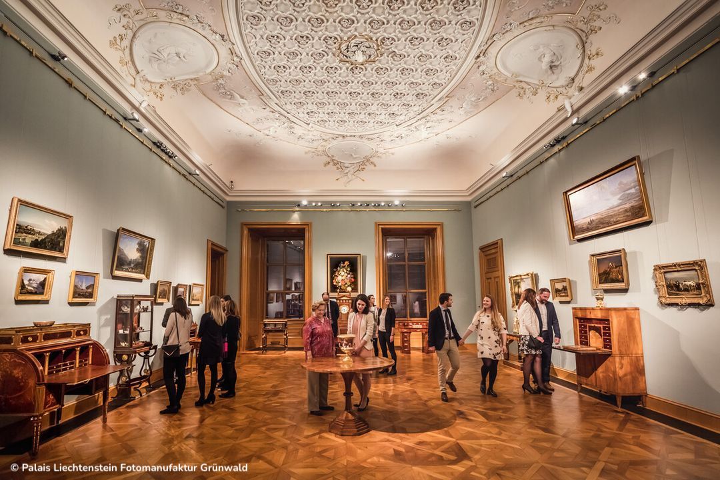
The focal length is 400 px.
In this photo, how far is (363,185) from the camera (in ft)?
37.2

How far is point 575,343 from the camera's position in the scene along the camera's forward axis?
5.74 meters

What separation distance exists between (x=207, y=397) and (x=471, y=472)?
3650 millimetres

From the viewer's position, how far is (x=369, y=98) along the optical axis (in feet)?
24.0

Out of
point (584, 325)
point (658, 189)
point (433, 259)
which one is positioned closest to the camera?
point (658, 189)

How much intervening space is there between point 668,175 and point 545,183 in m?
2.66

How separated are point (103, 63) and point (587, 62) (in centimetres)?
645

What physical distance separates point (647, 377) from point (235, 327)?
5283 millimetres

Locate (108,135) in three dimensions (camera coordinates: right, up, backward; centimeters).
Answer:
(-342, 142, -548)

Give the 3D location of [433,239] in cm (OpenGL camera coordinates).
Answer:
(216, 3, -1184)

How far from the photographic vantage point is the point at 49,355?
3916mm

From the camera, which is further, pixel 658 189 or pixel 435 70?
pixel 435 70

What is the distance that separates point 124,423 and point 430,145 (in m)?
8.09

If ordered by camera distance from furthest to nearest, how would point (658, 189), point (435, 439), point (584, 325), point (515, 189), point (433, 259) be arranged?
point (433, 259) → point (515, 189) → point (584, 325) → point (658, 189) → point (435, 439)

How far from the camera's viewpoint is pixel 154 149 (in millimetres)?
6742

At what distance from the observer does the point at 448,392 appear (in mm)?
5879

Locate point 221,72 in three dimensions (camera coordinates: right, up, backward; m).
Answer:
(-2.19, 2.66, -6.38)

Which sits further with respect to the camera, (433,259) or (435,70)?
(433,259)

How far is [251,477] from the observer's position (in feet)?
10.1

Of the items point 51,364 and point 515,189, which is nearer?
point 51,364

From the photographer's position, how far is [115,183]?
18.5ft

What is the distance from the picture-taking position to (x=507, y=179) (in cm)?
887

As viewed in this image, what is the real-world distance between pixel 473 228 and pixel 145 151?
8248 millimetres
